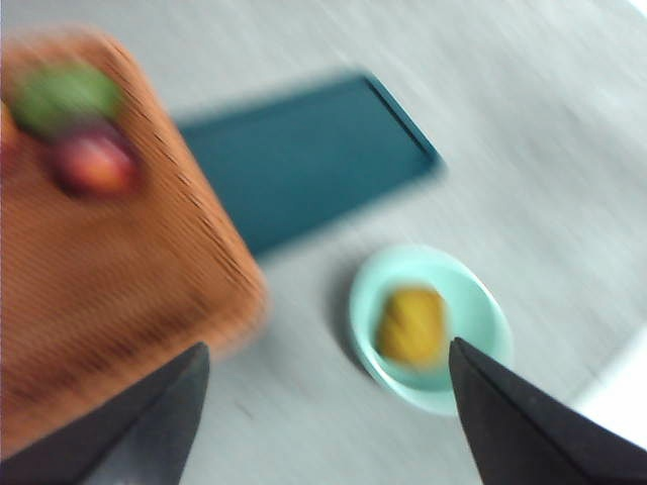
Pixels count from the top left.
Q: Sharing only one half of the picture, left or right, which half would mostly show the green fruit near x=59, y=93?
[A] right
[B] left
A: B
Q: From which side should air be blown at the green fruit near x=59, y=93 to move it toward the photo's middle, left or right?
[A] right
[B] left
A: B
